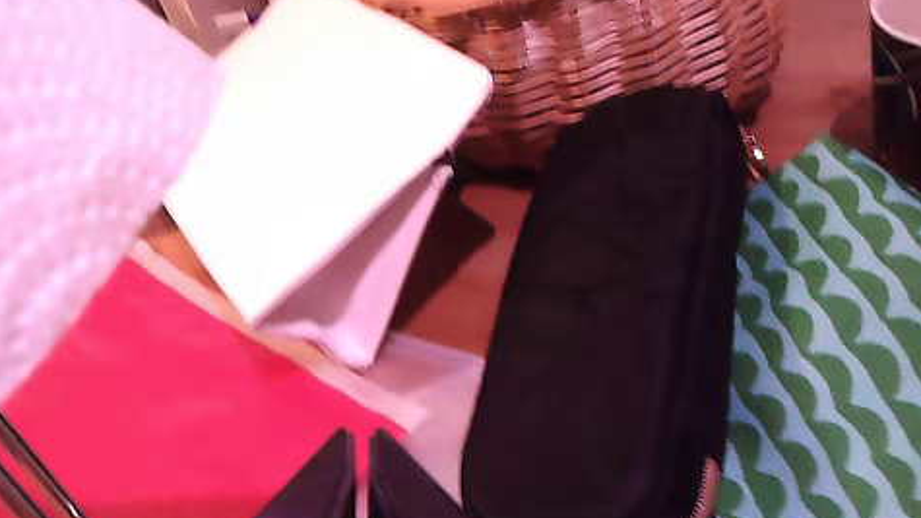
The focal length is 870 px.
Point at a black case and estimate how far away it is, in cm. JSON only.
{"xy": [594, 451], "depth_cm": 26.9}
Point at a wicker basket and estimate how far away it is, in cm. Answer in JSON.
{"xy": [671, 0], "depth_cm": 38.8}
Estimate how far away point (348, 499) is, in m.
0.109
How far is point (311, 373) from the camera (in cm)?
40.6
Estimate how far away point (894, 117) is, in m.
0.373
